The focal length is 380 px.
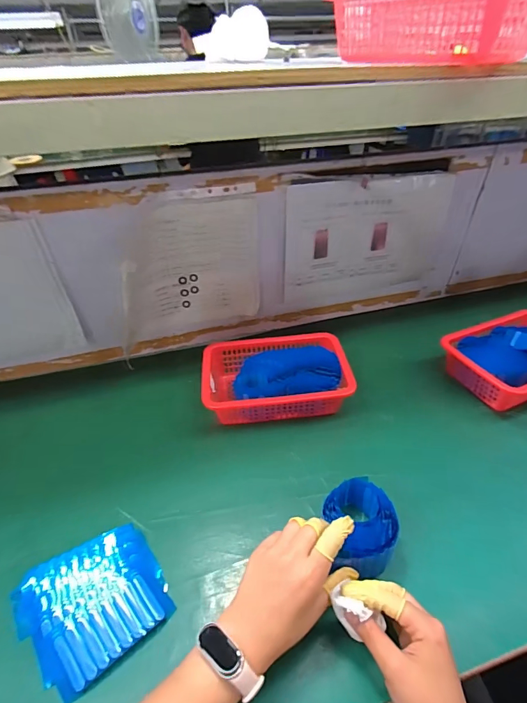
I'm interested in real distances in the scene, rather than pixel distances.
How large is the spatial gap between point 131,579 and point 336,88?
1.833 ft

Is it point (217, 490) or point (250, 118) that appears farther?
point (217, 490)

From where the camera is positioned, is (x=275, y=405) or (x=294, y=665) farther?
(x=275, y=405)

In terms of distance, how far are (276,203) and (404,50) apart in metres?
0.244

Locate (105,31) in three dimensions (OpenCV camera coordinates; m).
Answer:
(-0.851, -1.726, 2.253)

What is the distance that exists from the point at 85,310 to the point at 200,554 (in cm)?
44.4

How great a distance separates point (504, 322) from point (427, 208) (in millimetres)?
251

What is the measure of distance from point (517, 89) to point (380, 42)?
0.546 ft

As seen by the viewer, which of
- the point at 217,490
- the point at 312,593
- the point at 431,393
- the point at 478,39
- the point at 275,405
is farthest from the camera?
the point at 431,393

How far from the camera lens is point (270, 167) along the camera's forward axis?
23.52 inches

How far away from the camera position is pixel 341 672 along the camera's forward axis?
336 millimetres

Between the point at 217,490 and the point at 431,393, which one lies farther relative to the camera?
the point at 431,393

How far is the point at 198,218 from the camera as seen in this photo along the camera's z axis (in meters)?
0.602

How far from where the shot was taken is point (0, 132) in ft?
1.200

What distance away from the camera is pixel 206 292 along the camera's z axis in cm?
69.3

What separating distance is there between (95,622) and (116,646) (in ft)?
0.102

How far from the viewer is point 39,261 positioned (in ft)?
1.906

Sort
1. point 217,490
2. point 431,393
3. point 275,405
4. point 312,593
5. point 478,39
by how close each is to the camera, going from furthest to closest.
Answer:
point 431,393, point 275,405, point 217,490, point 478,39, point 312,593

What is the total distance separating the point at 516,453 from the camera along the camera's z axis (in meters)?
0.543

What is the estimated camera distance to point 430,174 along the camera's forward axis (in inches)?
26.16

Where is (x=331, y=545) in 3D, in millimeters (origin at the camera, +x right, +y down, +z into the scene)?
(60, 169, 320)

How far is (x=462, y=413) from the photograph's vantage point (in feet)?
1.960

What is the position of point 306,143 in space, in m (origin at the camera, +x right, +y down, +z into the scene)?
(0.065, -0.303, 0.587)
